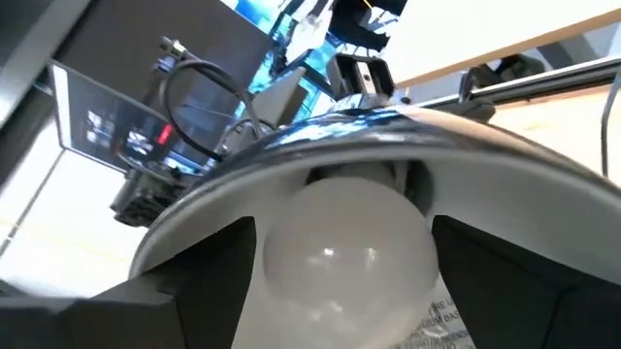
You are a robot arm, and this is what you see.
> How far back from the lens is the bulb? Reply in plain English.
Measured from the camera, the bulb is 8.3 centimetres away.
